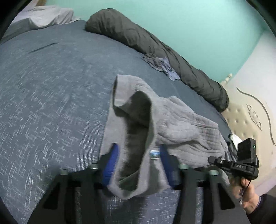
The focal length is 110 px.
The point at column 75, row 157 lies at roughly 125 mm from the camera.
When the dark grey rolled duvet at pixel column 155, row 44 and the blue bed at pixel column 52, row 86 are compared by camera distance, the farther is the dark grey rolled duvet.
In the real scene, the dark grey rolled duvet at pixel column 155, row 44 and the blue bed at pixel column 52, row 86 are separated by 794 mm, point to point.
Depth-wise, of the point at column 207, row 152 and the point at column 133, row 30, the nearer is the point at column 207, row 152.
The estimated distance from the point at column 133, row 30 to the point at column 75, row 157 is 844 mm.
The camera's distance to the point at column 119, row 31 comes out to 558 mm.
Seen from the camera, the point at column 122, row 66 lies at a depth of 402 mm.
